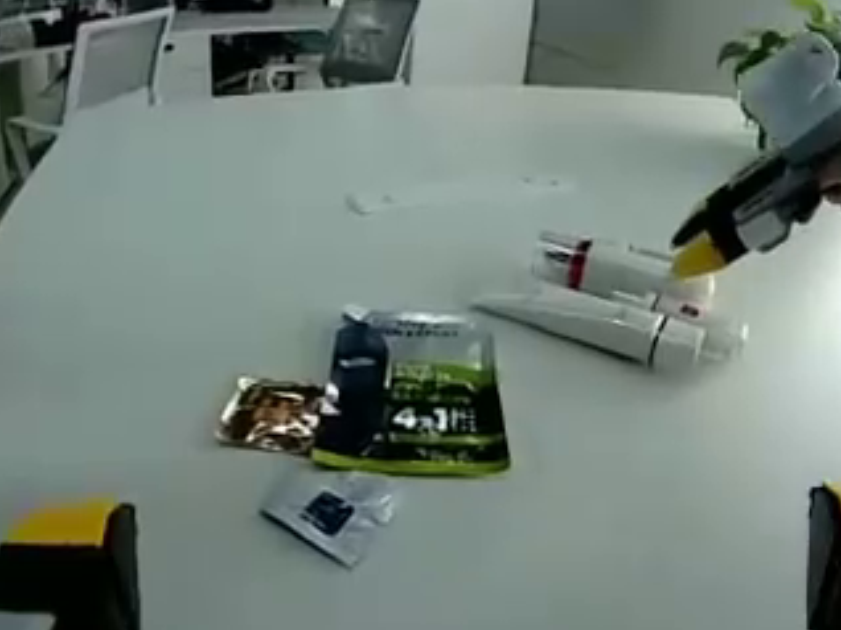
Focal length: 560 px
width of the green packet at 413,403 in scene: 4.6 inches
